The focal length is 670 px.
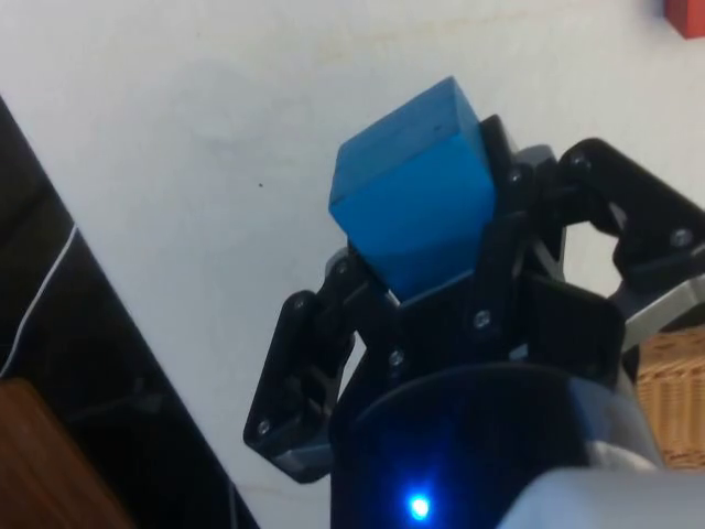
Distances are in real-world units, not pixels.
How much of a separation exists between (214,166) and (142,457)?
1.528 m

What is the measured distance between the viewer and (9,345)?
1.469m

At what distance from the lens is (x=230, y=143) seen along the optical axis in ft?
1.610

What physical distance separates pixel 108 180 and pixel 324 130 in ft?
0.591

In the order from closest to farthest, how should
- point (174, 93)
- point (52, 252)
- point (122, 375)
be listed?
point (174, 93) → point (52, 252) → point (122, 375)

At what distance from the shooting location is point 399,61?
43.8cm

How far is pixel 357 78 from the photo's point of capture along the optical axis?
449 mm

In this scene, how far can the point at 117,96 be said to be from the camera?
0.482m

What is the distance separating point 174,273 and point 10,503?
51.5 cm

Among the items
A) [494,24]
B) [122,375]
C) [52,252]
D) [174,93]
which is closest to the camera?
[494,24]

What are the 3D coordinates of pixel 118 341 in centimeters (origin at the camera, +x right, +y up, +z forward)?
(-58.6, -16.0, 166.9)

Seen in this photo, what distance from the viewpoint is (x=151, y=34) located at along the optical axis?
452 millimetres

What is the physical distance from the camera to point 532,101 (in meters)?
0.442

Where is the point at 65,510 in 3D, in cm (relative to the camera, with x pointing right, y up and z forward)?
(-37.1, -30.0, 86.6)

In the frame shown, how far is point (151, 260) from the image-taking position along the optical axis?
56.6 cm

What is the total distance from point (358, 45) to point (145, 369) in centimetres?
146.1

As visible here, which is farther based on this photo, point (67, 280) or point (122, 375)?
point (122, 375)

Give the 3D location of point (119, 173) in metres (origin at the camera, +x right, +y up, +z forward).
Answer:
(-0.182, 0.079, 0.520)

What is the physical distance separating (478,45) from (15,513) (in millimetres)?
833

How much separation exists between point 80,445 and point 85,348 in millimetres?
913

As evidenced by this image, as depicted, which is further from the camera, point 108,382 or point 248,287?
point 108,382

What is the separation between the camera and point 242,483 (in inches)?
28.66
